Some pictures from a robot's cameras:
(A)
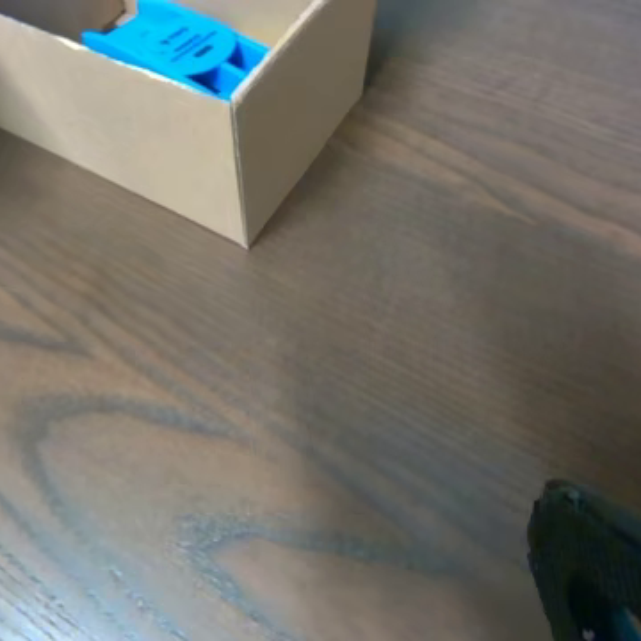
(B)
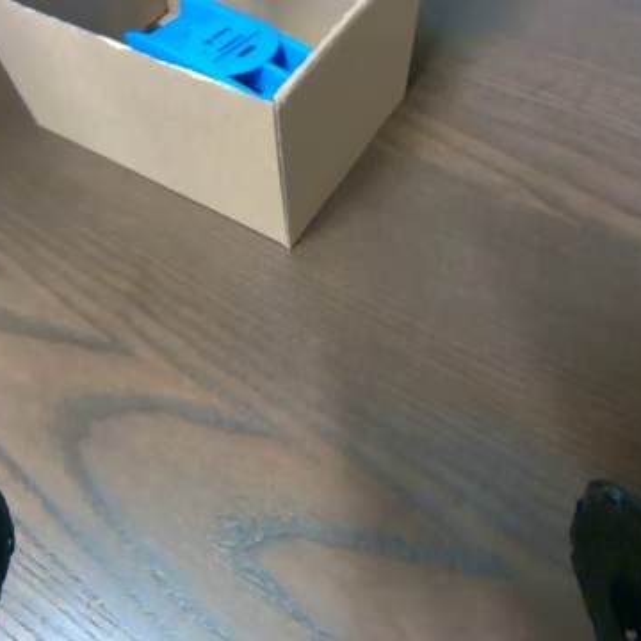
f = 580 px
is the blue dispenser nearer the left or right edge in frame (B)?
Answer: left
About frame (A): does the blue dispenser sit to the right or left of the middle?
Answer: left
